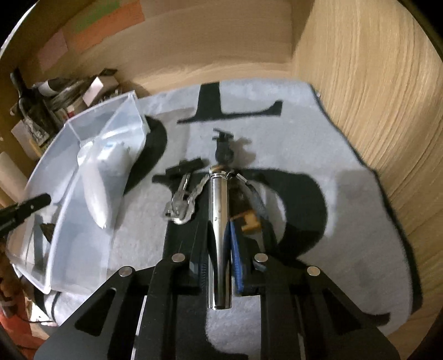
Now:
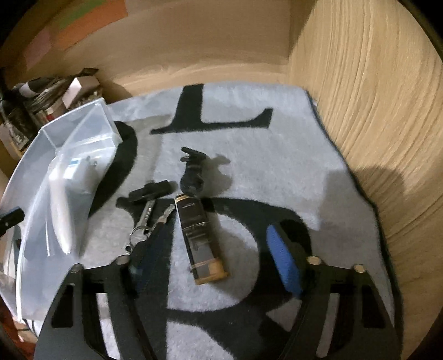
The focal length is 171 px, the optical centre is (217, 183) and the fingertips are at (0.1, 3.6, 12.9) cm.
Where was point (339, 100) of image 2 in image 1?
[338, 89]
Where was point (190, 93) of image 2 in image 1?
[208, 89]
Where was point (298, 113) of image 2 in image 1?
[304, 103]
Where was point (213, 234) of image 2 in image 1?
[245, 196]
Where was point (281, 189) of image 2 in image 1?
[296, 161]
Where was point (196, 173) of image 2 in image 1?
[228, 147]
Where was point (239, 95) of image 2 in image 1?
[252, 90]
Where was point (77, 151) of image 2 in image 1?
[109, 139]
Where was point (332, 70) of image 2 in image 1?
[331, 64]
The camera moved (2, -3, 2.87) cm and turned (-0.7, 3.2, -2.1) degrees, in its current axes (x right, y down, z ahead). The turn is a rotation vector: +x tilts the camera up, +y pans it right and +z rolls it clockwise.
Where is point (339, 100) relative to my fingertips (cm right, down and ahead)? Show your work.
In image 1: (338, 89)
Lens distortion: too large to triangulate
Depth by eye: about 14.7 cm
Right of the camera: about 14.6 cm
Down from the camera: about -9.8 cm
Offset = (right, down, depth) - fingertips = (14.6, -9.8, 14.7) - (0.1, 3.6, 12.9) = (14.5, -13.4, 1.8) cm
Between the fingers? no
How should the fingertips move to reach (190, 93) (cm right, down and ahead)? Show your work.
In image 1: (208, 89)
Lens distortion: too large to triangulate
Depth by eye: about 27.0 cm
Right of the camera: about -4.6 cm
Down from the camera: about -16.0 cm
Offset = (right, down, depth) - fingertips = (-4.6, -16.0, 27.0) - (0.1, 3.6, 12.9) = (-4.7, -19.6, 14.1) cm
Between the fingers? no
